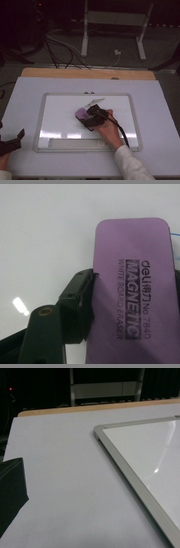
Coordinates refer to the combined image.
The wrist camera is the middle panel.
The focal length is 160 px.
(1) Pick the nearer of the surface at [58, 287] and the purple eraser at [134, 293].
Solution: the purple eraser at [134, 293]
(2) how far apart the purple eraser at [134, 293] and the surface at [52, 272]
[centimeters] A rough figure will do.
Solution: roughly 8 cm
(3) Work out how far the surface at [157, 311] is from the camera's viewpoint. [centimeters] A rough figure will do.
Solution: roughly 7 cm
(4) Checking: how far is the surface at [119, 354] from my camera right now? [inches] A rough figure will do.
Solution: roughly 3 in
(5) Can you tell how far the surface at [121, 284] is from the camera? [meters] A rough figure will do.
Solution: roughly 0.08 m
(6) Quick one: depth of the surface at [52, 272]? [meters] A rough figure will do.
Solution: roughly 0.14 m
